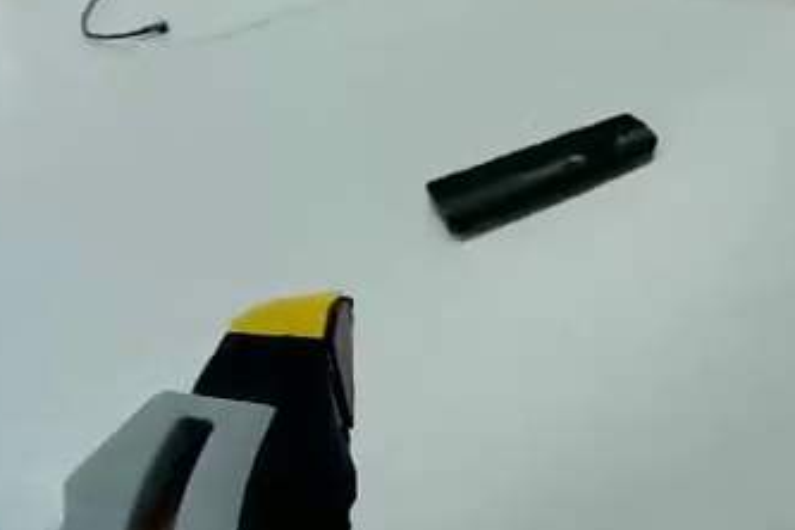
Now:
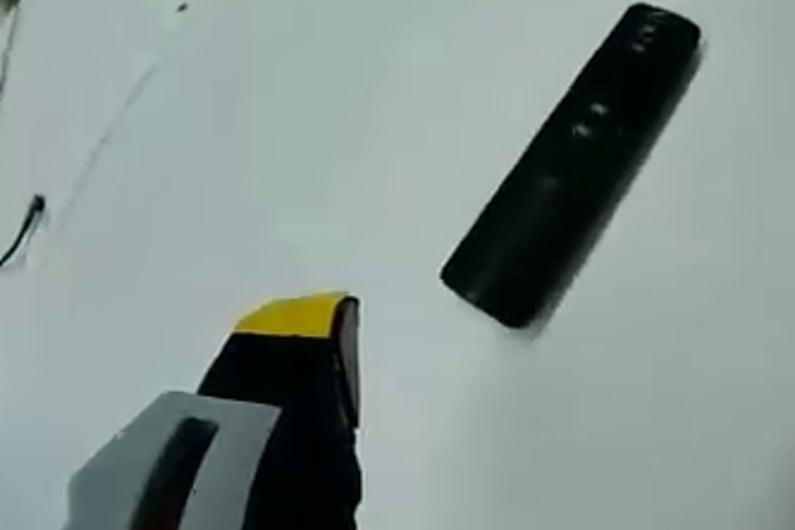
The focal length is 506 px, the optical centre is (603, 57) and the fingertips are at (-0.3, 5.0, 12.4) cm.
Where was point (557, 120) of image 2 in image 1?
[548, 147]
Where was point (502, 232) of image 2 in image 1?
[482, 182]
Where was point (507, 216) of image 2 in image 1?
[493, 177]
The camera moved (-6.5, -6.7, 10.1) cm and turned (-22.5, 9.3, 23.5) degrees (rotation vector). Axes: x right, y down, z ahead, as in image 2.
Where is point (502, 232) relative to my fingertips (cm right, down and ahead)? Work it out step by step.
In image 1: (482, 182)
Lens distortion: small
Corrected for the turn = (482, 182) rotated by (22.5, -9.3, -23.5) degrees = (420, 42)
Parallax in y = 42 - 232 = -190 px
Pixels from centre = 42 - 57 = -15 px
Depth = (focal length * move down - pixels from centre * move ahead) / parallax = (506 * (-6.7) - (-15) * 10.1) / (-190) = (-3390.2 - (-151.5)) / (-190) = -3238.7 / (-190) = 17.0 cm
Right of the camera ≈ -3.6 cm
Down from the camera ≈ 6.3 cm
From the fingertips = (right, down, depth) - fingertips = (-3.6, 6.3, 17.0) - (-0.3, 5.0, 12.4) = (-3.3, 1.3, 4.6) cm
Between the fingers? no
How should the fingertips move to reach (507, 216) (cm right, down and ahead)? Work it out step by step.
In image 1: (493, 177)
Lens distortion: small
Corrected for the turn = (493, 177) rotated by (22.5, -9.3, -23.5) degrees = (428, 33)
Parallax in y = 33 - 216 = -183 px
Pixels from centre = 33 - 57 = -24 px
Depth = (focal length * move down - pixels from centre * move ahead) / parallax = (506 * (-6.7) - (-24) * 10.1) / (-183) = (-3390.2 - (-242.4)) / (-183) = -3147.8 / (-183) = 17.2 cm
Right of the camera ≈ -3.4 cm
Down from the camera ≈ 5.7 cm
From the fingertips = (right, down, depth) - fingertips = (-3.4, 5.7, 17.2) - (-0.3, 5.0, 12.4) = (-3.1, 0.7, 4.8) cm
Between the fingers? no
